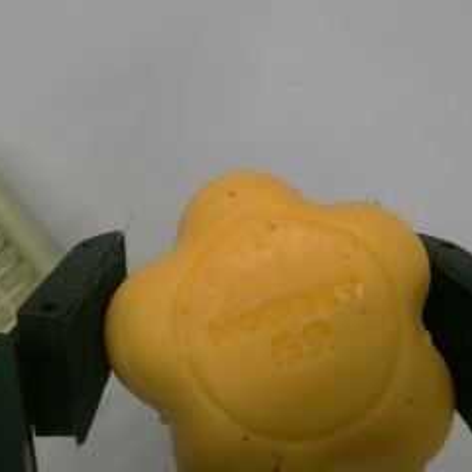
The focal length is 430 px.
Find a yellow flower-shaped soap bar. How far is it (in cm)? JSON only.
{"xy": [270, 345], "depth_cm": 6.7}
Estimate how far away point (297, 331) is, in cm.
6.7
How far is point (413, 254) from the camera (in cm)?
7.5
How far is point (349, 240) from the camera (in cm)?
7.0
